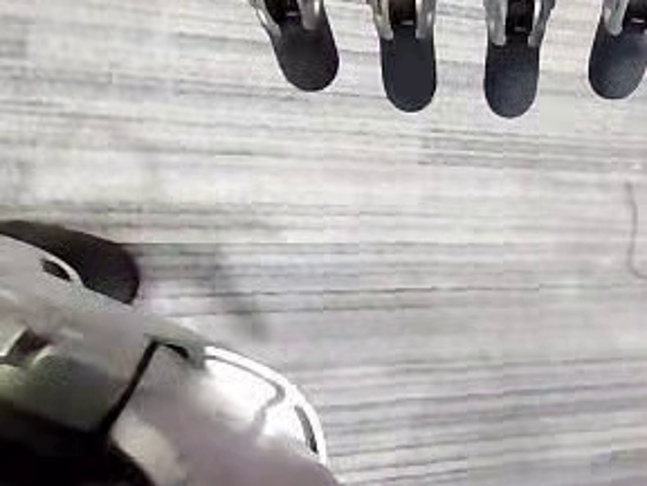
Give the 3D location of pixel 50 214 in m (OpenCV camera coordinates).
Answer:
(-0.201, -0.021, 0.593)

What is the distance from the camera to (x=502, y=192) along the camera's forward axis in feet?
2.10

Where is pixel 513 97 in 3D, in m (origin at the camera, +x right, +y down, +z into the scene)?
(0.047, -0.037, 0.167)

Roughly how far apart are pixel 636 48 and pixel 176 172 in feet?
1.65

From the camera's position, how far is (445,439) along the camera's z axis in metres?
0.63

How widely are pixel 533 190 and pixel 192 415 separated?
0.52m

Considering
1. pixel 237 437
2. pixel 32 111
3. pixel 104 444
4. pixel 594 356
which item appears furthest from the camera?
pixel 594 356

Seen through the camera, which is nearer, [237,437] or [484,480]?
[237,437]

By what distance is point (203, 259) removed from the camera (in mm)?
606

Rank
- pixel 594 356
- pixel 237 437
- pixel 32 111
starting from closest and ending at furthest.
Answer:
pixel 237 437, pixel 32 111, pixel 594 356

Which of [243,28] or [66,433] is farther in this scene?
[243,28]

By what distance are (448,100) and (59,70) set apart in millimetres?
314

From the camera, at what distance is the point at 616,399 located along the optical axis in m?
0.65

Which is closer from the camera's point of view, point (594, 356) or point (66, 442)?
point (66, 442)

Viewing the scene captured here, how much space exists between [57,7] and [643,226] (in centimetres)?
55.3

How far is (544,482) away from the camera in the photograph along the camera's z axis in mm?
642

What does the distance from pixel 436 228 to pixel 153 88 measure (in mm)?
261

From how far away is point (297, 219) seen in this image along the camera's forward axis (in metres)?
0.62

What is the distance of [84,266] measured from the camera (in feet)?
1.93

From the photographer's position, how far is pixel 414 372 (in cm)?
62.7

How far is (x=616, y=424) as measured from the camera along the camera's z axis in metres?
0.65

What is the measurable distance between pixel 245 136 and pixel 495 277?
10.12 inches

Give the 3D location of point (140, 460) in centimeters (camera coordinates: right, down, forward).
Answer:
(-4.1, 5.1, 17.5)
